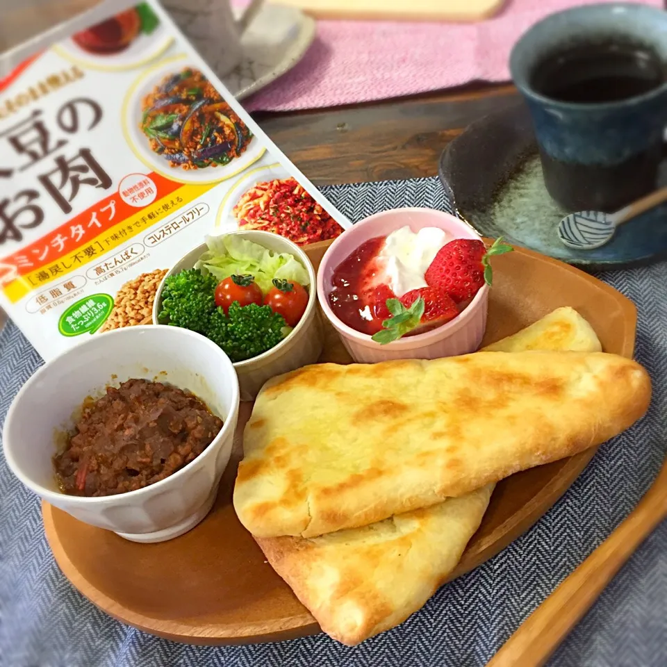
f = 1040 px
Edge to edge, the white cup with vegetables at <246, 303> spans 3.2 in.
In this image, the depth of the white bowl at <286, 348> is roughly 18.9 in.
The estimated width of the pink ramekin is 3.1 in.
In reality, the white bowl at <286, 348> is 3.0 in wide.
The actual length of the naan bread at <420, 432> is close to 6.8 in.
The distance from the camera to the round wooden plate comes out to 17.3 in.
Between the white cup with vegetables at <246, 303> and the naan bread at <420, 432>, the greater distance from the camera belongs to the white cup with vegetables.
